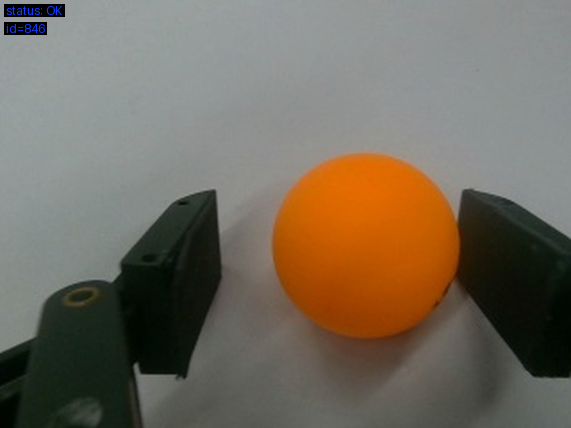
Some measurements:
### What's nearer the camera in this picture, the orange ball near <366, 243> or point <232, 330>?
The orange ball near <366, 243>.

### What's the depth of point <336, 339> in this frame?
Point <336, 339> sits about 10 centimetres away.

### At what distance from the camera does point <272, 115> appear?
Point <272, 115> sits about 13 centimetres away.

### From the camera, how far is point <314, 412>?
The depth is 9 centimetres.

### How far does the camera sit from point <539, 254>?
The camera is 6 centimetres from point <539, 254>.

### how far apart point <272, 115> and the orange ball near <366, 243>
Estimated: 8 centimetres.

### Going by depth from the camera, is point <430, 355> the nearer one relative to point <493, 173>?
yes

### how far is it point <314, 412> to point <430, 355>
Estimated: 3 centimetres.

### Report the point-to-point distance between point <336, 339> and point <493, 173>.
It comes to 7 centimetres.

